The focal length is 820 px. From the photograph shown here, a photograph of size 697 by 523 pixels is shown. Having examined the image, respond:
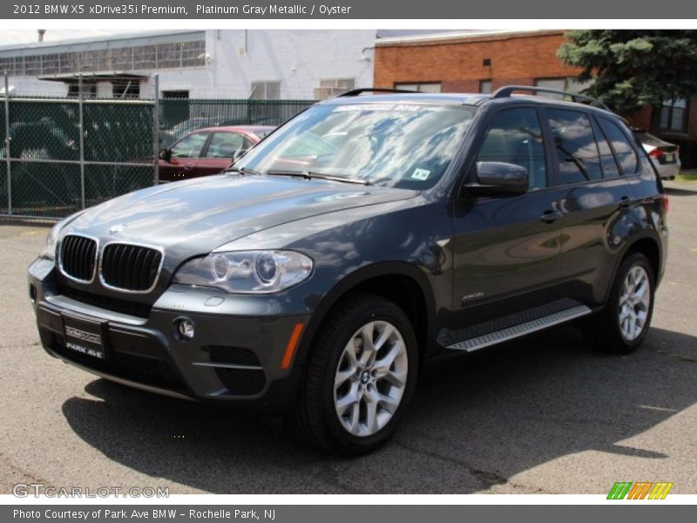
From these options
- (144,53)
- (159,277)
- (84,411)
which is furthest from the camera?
(144,53)

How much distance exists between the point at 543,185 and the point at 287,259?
91.3 inches

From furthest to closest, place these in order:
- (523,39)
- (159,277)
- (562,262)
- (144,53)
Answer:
(144,53), (523,39), (562,262), (159,277)

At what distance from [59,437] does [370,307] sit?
177 centimetres

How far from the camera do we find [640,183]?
21.3 feet

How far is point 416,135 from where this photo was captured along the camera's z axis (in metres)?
5.02

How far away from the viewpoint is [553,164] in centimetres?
559

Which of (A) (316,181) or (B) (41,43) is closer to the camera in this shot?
(A) (316,181)

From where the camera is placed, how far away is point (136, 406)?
4.74 meters

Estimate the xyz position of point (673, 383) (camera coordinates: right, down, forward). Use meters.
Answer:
(2.28, 0.86, 5.76)

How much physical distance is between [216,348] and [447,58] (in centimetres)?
2854

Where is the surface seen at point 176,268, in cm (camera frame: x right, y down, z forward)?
(-81, 3, 385)

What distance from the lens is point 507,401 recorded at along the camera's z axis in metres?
5.19

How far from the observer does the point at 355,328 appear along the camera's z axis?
4.01m

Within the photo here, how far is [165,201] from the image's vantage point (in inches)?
180

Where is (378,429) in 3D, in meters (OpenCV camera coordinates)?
(0.16, 0.87, 4.25)

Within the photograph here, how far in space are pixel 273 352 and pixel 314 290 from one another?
344 mm

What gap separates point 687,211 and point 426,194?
13.9 m

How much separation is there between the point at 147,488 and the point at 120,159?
34.2 ft

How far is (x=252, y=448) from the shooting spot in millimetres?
4234

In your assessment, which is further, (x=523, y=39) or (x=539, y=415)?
(x=523, y=39)

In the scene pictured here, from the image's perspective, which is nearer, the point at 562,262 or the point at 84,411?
the point at 84,411

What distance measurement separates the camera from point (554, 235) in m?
5.42
